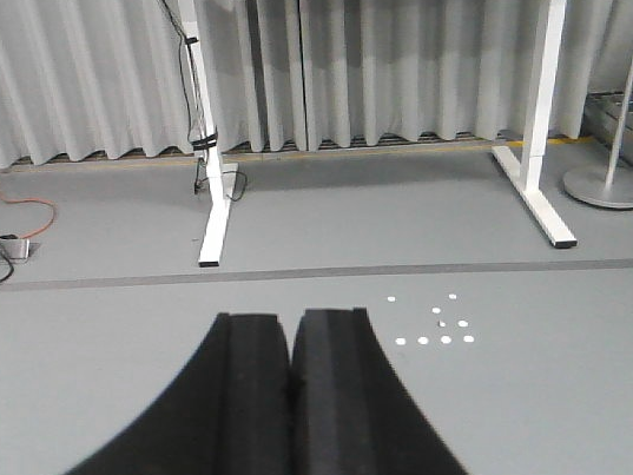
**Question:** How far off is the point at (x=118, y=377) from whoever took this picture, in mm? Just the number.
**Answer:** 1346

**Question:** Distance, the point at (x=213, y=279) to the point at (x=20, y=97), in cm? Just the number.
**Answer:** 122.9

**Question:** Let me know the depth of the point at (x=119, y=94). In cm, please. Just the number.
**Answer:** 227.1

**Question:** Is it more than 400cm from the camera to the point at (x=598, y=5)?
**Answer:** Nope

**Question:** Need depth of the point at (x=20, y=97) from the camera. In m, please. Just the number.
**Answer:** 2.214

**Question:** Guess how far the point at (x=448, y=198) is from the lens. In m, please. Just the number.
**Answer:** 1.986

